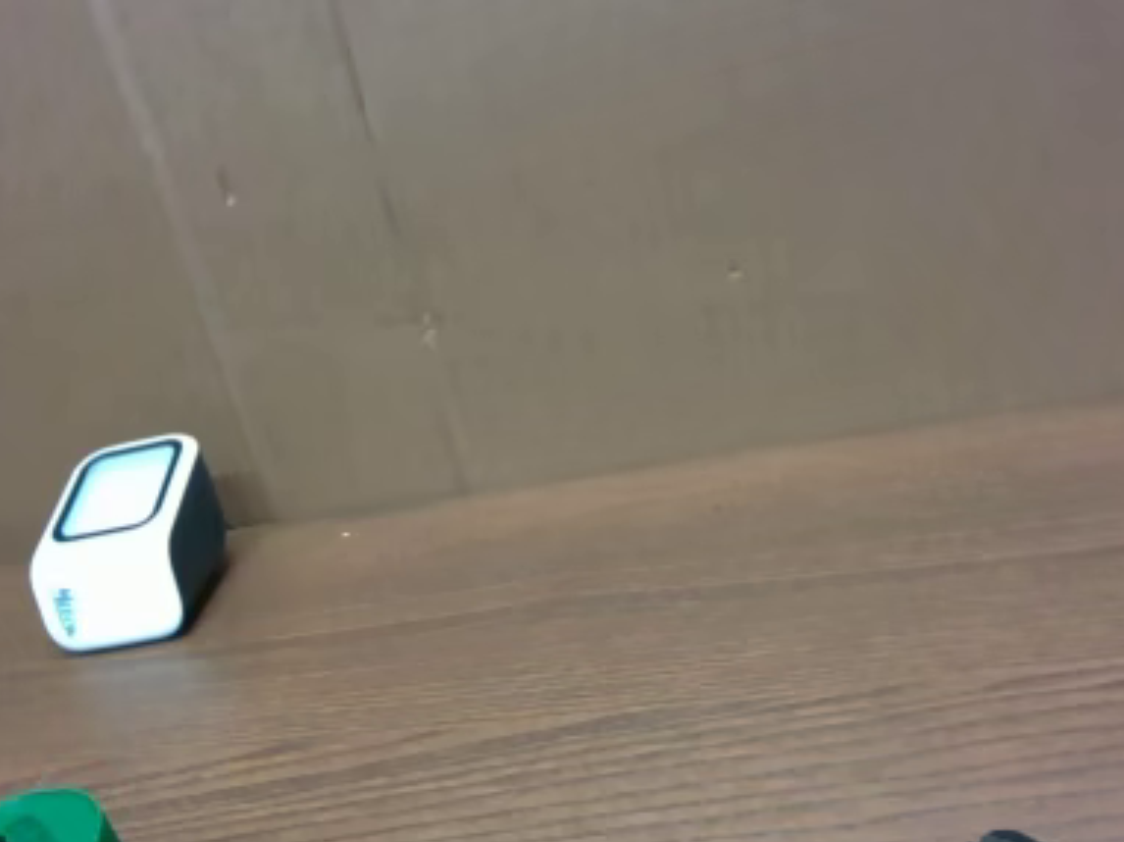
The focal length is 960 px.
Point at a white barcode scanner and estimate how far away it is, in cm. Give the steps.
Pixel: (130, 554)
Edges: (33, 562), (224, 524)
Span in the image = √((224 - 33)² + (562 - 524)²) = 195 px
Actual span ≈ 11.6 cm
Depth = focal length · actual span / span in the image = 960 · 11.6 / 195 = 57.1 cm
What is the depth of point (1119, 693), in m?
0.352
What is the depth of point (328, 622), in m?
0.543
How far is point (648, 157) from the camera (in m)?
0.543
